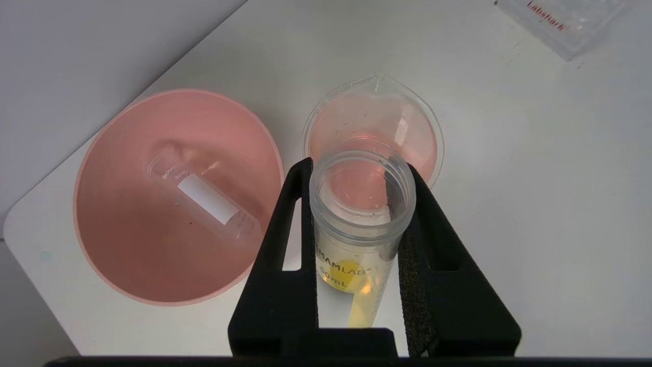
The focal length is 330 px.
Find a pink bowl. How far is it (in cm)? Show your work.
Pixel: (128, 255)
Edge pixels: (133, 298), (215, 93)
Size in the image = √((215 - 133)² + (298 - 93)²) = 221 px
Real size ≈ 14.8 cm
Depth = focal length · real size / size in the image = 330 · 14.8 / 221 = 22.1 cm
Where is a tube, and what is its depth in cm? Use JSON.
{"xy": [356, 244], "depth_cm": 9.6}
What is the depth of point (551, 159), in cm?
28.2
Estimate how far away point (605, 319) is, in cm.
25.6
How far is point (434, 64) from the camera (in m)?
0.307
